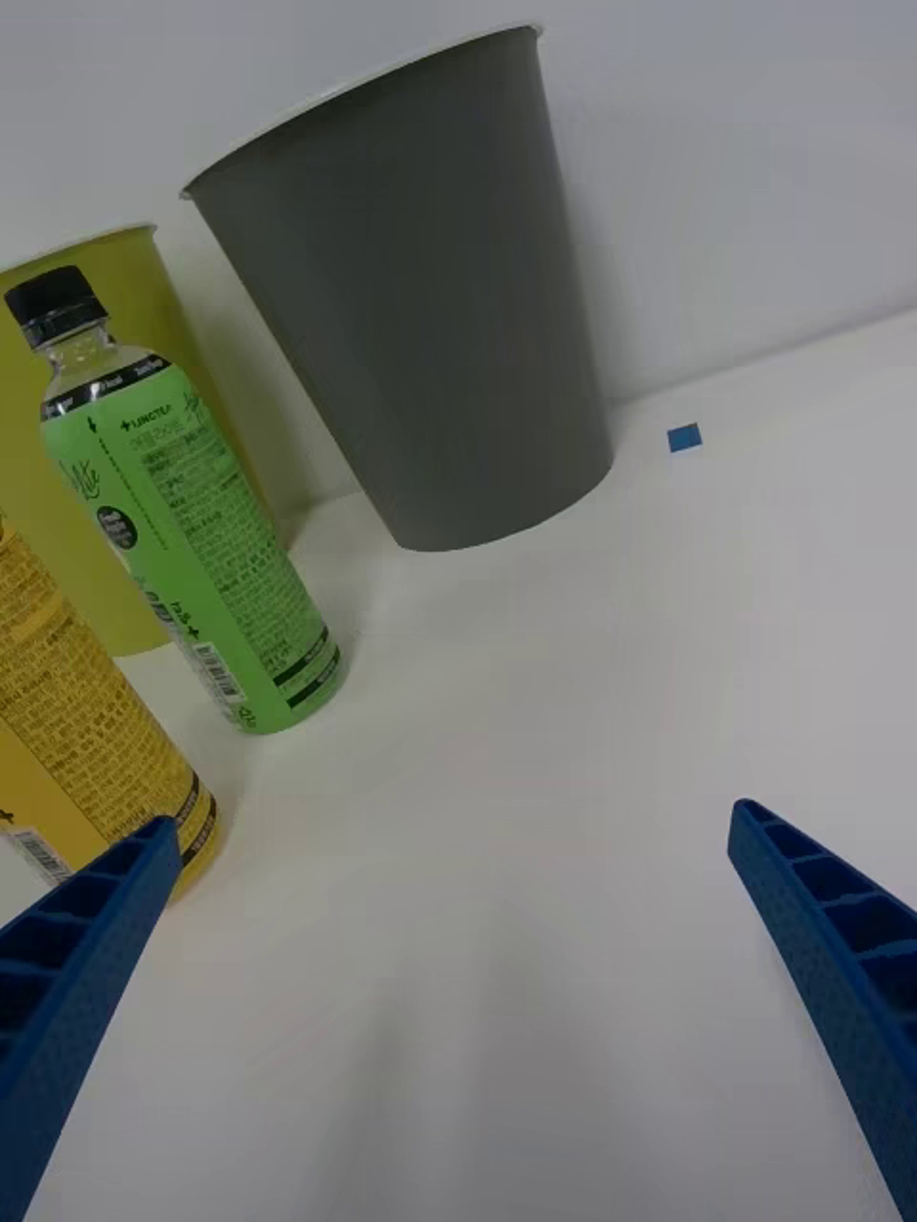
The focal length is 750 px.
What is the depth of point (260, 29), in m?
0.459
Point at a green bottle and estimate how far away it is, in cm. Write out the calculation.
Position in the image: (138, 443)
Edge pixels: (108, 536), (233, 453)
Size in pixels = √((233 − 108)² + (536 − 453)²) = 150 px
Physical size ≈ 6.1 cm
Depth = focal length × physical size ÷ size in pixels = 750 × 6.1 ÷ 150 = 30.5 cm
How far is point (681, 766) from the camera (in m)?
0.241
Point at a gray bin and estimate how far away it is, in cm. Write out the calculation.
Position in the image: (421, 260)
Edge pixels: (351, 90), (560, 509)
Size in pixels = √((560 − 351)² + (509 − 90)²) = 468 px
Physical size ≈ 22.7 cm
Depth = focal length × physical size ÷ size in pixels = 750 × 22.7 ÷ 468 = 36.4 cm
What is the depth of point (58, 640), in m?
0.241
